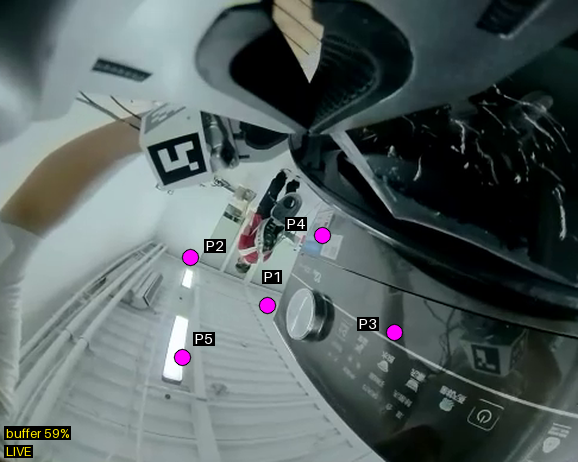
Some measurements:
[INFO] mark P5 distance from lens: 1.56 m.
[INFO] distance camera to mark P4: 0.27 m.
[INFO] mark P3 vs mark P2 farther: Mark P2.
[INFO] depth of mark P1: 5.02 m.
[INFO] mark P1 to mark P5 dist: 3.59 m.
